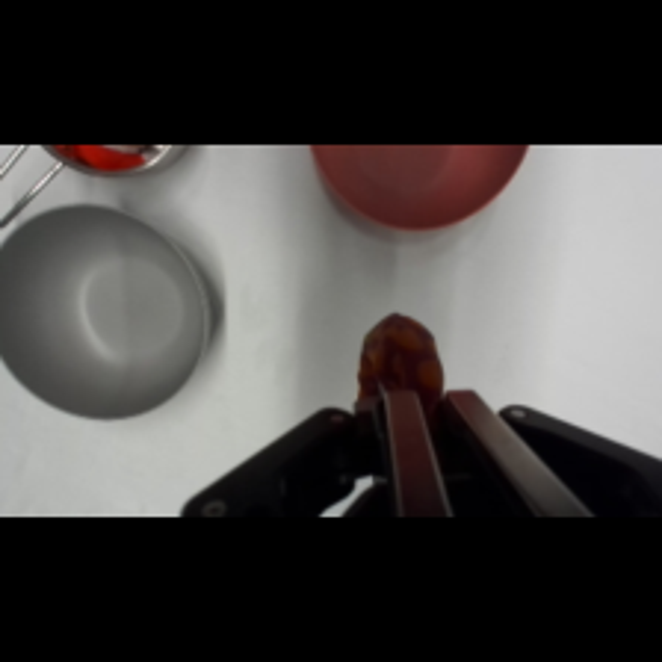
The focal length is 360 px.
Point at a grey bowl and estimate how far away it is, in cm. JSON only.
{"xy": [101, 308], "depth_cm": 34.3}
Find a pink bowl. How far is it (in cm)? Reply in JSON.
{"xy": [418, 181], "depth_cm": 33.1}
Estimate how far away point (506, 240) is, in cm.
34.6
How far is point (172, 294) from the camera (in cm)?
34.4
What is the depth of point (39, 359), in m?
0.31
